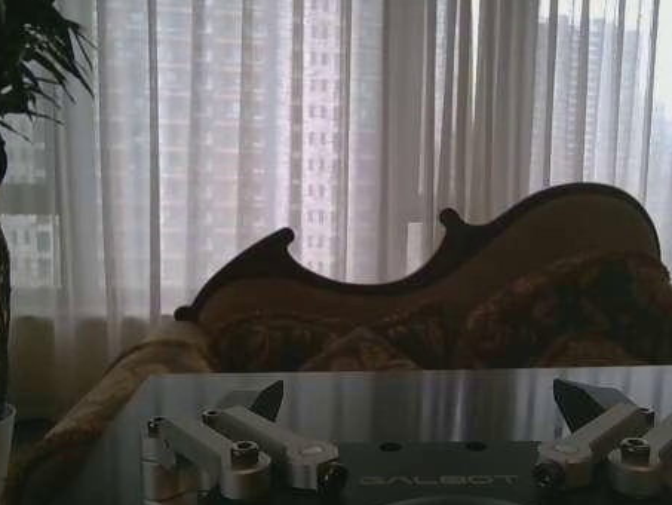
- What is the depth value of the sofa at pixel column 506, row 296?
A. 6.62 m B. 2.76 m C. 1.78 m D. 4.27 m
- C
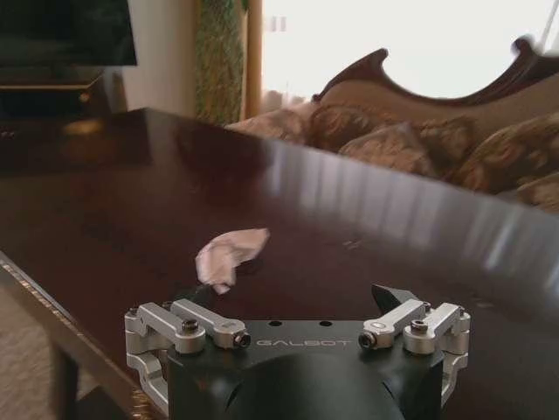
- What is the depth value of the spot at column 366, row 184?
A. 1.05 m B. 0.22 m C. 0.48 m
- C
